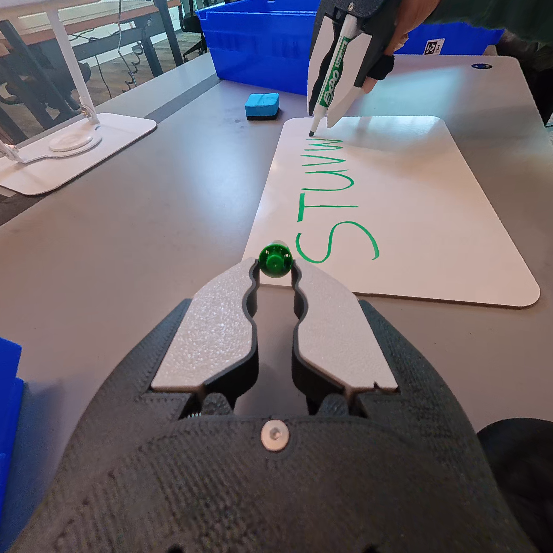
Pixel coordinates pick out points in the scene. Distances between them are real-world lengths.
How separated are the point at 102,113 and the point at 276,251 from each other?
56.4cm

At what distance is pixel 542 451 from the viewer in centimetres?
10.9

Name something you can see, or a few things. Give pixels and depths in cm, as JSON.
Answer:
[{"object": "green marker cap", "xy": [274, 261], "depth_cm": 11.9}, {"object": "grey tabletop", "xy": [149, 239], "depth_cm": 23.6}]

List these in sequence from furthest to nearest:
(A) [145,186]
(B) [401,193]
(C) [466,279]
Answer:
(A) [145,186], (B) [401,193], (C) [466,279]

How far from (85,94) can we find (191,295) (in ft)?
1.399

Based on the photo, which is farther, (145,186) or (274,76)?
(274,76)

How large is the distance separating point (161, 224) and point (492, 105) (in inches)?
19.94

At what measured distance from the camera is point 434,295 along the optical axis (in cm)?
17.7

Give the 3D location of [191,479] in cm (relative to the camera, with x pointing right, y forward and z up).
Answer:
(-1.6, 4.3, -3.8)

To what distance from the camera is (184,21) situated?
2999 mm

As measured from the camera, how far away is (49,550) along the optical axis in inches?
1.42

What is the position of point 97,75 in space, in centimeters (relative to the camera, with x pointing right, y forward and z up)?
(-236.4, 306.4, 265.7)

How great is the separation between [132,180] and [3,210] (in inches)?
5.98

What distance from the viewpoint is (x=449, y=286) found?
18.1 centimetres

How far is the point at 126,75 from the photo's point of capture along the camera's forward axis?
307.1 cm

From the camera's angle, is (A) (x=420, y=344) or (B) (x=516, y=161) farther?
(B) (x=516, y=161)

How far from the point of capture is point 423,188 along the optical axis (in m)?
0.251

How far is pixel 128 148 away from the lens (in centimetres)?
35.7
